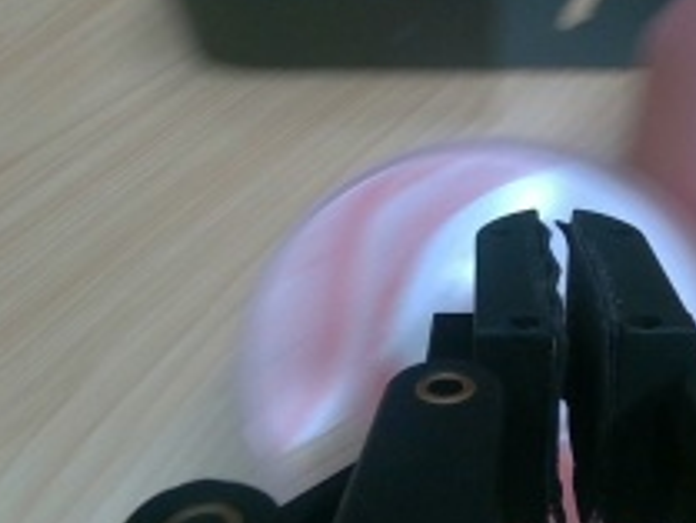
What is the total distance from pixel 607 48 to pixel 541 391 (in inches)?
8.50

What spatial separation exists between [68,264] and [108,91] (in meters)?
0.074

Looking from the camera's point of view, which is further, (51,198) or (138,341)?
(51,198)

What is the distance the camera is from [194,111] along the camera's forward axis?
0.278 metres

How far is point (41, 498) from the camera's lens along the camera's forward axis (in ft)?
0.709

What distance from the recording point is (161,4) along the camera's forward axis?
0.311m

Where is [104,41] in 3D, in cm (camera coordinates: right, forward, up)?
(-9.3, 30.4, 8.6)

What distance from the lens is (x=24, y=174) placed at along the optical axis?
276mm

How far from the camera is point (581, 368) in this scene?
8.5cm

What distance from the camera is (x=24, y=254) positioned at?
0.849 feet

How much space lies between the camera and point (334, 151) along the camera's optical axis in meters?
0.258

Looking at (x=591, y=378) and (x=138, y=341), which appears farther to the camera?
(x=138, y=341)

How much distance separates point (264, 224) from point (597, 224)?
160 mm

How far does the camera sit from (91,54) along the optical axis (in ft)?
0.989

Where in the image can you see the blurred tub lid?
(351, 301)

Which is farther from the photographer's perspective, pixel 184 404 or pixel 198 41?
pixel 198 41

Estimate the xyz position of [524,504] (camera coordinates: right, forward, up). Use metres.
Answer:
(0.019, 0.078, -0.027)

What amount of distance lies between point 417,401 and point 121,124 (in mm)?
235
